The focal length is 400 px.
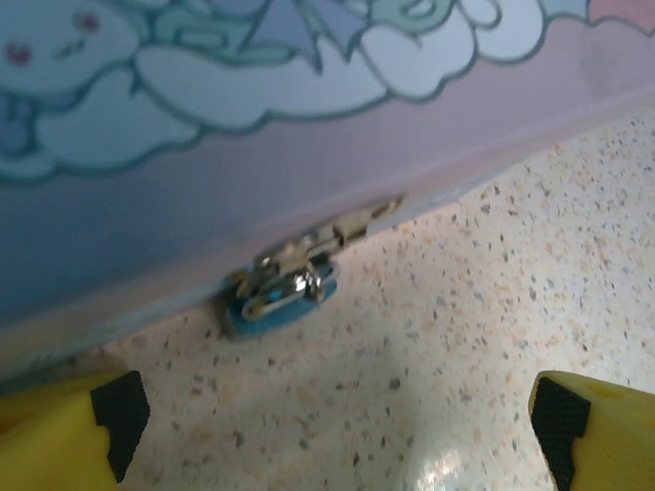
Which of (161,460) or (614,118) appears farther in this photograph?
(161,460)

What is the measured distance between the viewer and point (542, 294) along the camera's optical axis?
141mm

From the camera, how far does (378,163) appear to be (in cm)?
4.4

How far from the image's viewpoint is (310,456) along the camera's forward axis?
4.09 inches

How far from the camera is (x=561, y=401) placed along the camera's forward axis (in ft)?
0.266

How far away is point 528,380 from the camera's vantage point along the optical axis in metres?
0.130

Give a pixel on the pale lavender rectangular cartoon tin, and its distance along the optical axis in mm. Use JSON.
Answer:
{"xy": [308, 153], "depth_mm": 41}

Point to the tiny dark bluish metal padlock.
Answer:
(281, 291)

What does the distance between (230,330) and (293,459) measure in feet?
0.121

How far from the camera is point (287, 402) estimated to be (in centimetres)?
10.5

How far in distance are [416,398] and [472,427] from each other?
21 mm

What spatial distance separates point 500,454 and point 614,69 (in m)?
0.109

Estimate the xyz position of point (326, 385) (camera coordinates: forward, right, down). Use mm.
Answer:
(110, 0, 39)

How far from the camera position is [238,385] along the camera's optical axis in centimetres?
10.3

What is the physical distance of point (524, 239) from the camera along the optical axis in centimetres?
14.5

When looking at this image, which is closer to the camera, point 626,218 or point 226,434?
point 226,434

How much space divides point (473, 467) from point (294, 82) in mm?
121

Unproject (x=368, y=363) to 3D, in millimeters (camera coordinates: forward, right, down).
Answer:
(115, 12, 34)

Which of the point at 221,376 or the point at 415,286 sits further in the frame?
the point at 415,286
